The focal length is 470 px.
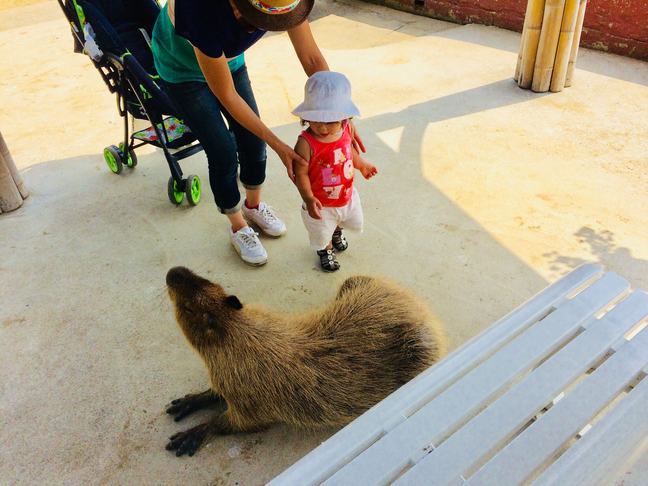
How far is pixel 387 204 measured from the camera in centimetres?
341

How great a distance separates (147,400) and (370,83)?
3876mm

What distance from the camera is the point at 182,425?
6.98 ft

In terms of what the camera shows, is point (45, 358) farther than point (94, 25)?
No

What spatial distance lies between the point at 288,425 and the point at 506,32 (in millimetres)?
5665

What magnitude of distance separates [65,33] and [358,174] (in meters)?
5.27

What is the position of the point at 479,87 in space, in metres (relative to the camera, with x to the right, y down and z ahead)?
(1.58, -1.58, 4.77)

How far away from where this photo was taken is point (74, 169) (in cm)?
397

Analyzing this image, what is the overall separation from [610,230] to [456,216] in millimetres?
963

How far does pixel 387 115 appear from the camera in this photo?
4.41 metres

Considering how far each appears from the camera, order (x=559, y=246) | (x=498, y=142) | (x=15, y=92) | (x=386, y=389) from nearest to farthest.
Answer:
(x=386, y=389) < (x=559, y=246) < (x=498, y=142) < (x=15, y=92)

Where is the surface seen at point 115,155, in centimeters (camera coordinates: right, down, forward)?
(-166, -70, 375)

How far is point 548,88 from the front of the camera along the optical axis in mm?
4590

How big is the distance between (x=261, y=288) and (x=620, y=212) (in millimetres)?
2440

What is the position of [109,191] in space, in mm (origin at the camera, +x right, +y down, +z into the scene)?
(-1691, -405, 3707)

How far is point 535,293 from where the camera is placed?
106 inches

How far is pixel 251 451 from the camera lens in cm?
202

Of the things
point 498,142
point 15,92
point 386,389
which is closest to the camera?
point 386,389

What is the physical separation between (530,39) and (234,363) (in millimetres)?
4158

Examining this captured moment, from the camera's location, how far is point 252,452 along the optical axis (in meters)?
2.02

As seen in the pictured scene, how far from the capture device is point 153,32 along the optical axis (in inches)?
97.0

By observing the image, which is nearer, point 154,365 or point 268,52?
point 154,365

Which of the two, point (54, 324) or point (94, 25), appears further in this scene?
point (94, 25)
